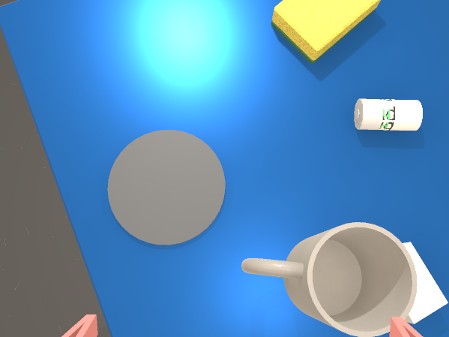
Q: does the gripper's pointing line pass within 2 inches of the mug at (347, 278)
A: Nope
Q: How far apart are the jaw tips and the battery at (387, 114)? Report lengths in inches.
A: Approximately 10.4 inches
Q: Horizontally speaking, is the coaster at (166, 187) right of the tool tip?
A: Nope
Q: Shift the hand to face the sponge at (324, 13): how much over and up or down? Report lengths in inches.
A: Right 2.8 inches; up 5.0 inches
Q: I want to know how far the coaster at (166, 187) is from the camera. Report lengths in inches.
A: Approximately 14.5 inches
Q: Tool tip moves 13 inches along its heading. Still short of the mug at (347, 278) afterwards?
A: Nope
